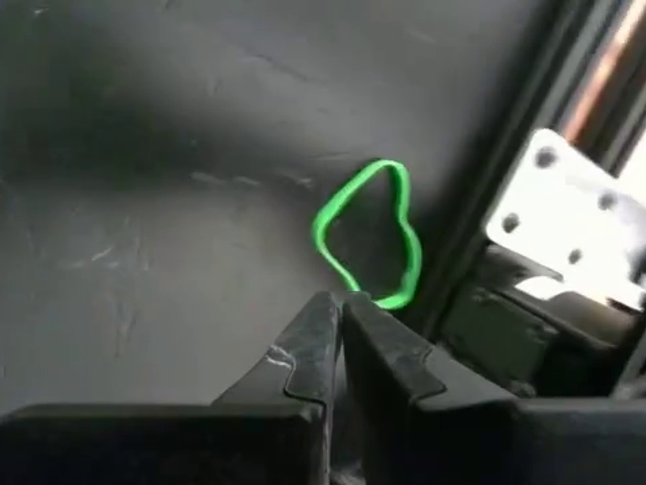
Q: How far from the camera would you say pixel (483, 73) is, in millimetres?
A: 182 mm from the camera.
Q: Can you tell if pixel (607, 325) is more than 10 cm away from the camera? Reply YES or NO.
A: YES.
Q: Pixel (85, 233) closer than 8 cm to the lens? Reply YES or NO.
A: NO.
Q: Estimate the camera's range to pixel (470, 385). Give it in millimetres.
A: 64 mm from the camera.
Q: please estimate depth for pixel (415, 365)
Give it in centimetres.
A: 7.0 cm, roughly.
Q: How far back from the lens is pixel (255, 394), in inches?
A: Roughly 2.4 in.
